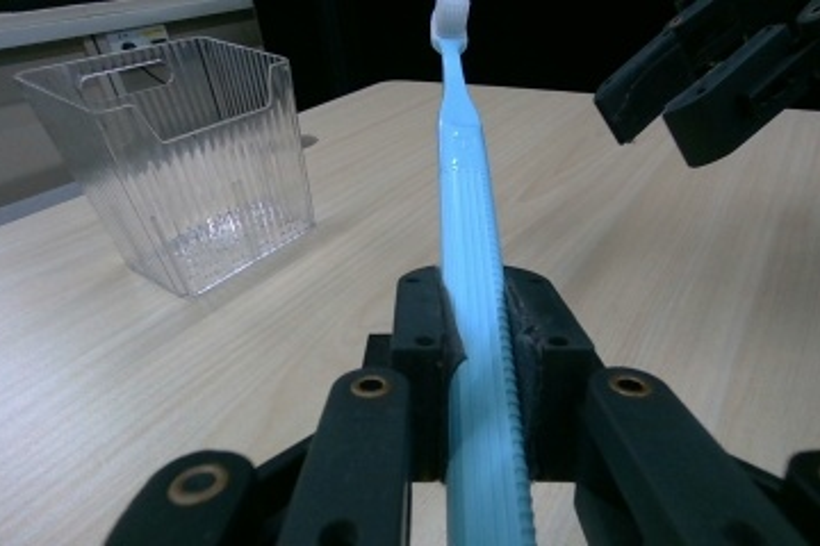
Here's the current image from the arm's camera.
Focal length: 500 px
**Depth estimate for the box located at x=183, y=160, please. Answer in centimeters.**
23.8 centimeters or so.

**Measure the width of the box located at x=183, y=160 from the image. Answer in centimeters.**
Somewhere near 12.5 centimeters.

